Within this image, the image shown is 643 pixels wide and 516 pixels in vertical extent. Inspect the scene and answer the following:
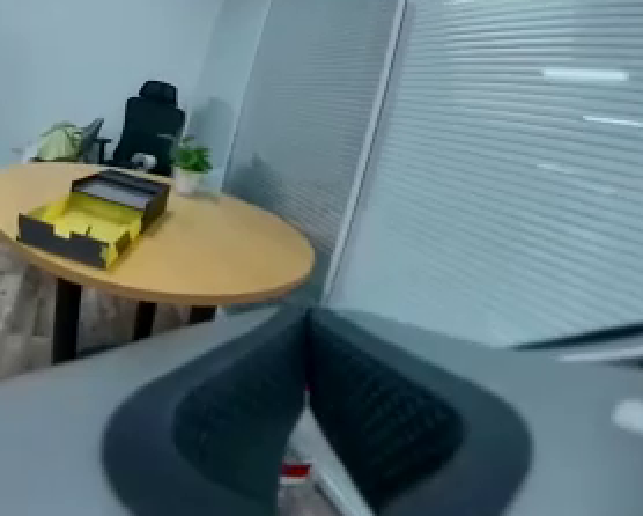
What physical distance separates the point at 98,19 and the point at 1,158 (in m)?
1.44

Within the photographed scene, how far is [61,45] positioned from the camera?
6.568 ft

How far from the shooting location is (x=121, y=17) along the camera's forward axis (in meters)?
2.14

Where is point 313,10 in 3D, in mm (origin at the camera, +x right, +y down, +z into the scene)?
(-21, -1103, 1304)

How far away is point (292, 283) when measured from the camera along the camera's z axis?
84.4 centimetres

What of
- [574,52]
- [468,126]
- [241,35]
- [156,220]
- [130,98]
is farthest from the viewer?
[130,98]

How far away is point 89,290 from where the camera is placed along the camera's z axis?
5.492ft

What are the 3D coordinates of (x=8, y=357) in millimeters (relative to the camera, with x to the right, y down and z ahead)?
(-1127, 463, 1074)

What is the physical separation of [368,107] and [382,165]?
20.9cm

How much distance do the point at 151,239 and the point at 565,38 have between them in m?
1.06

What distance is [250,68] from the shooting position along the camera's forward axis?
1.78m

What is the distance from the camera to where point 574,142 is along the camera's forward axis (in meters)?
0.61

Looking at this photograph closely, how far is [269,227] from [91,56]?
96.92 inches

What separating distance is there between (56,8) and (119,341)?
2628mm

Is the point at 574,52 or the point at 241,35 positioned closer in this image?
the point at 574,52

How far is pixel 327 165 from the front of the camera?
123.2cm

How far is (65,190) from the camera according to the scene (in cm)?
84.5

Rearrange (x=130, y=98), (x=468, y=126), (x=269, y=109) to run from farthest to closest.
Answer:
1. (x=130, y=98)
2. (x=269, y=109)
3. (x=468, y=126)

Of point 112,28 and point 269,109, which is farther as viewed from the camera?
point 112,28

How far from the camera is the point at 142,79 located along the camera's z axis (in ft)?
8.12

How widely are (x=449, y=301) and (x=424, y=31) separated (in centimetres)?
76.7

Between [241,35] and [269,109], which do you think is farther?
[241,35]

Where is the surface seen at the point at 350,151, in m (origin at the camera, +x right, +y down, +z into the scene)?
(0.101, -0.350, 1.133)
